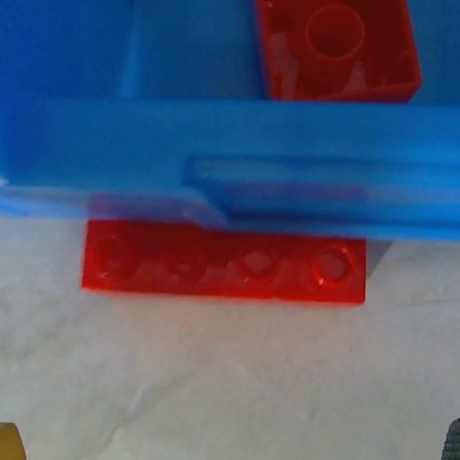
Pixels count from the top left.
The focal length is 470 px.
> In which direction and by how much should the end effector translate sideways to align with the flat red plate at (225,264) in centimetres? Just the number. Use signs: + is right.
-0.2
> How far forward is the flat red plate at (225,264), measured from the fingertips along where the gripper points in centimetres? Just the number.
2.4
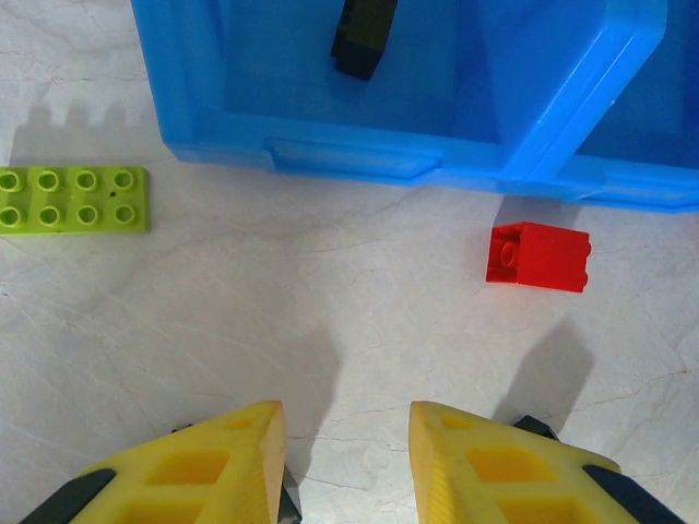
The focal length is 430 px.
> In which direction and by how much should the end effector translate sideways to align with the flat lime green eight-stud plate at (72,199) in centimetres? Just the number. Positive means right.
-12.6
> How far forward is the small red cube-like brick at (538,258), measured from the fingertips along where the gripper points in centimetres? Just the number.
12.6
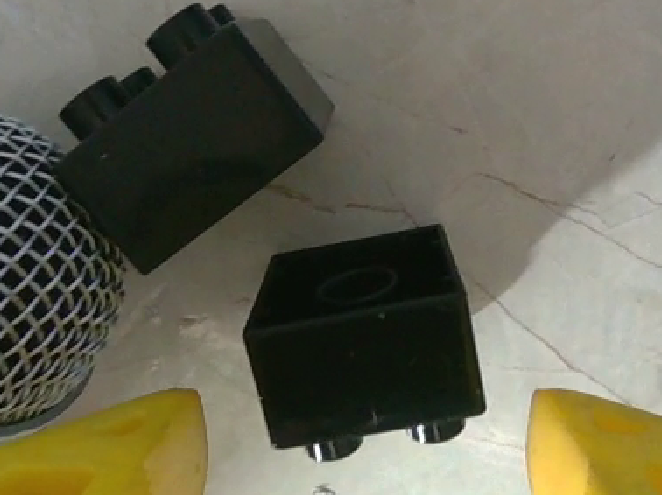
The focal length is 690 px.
> How far forward is the black brick at (361,333), measured from the fingertips along where the gripper points in centimetres? Just the number.
0.6
